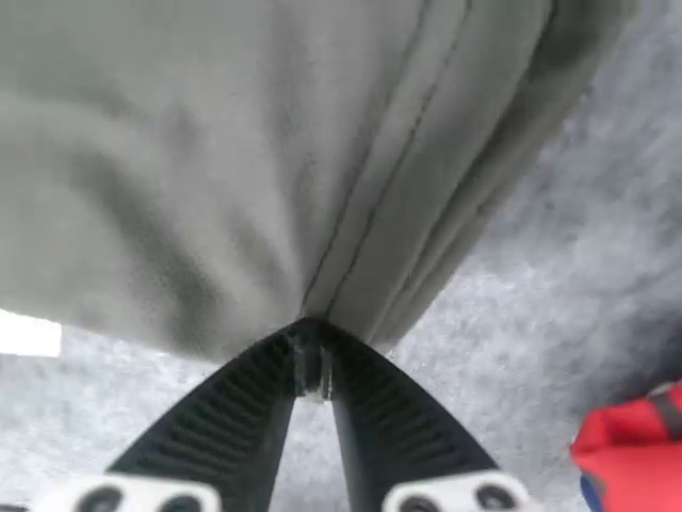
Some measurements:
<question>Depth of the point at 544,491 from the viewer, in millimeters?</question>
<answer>Around 206 millimeters.</answer>
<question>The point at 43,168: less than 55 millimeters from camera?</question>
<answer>no</answer>
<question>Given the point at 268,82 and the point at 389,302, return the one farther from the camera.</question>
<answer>I think the point at 389,302.</answer>
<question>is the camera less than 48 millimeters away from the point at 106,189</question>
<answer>no</answer>
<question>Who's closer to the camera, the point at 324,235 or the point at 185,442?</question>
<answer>Going with the point at 185,442.</answer>
